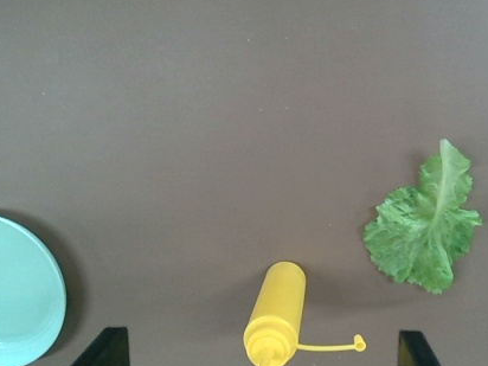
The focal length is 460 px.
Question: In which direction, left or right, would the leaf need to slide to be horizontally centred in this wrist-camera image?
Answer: left

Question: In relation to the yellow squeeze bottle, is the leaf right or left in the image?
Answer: right

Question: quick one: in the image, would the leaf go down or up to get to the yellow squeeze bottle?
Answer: down

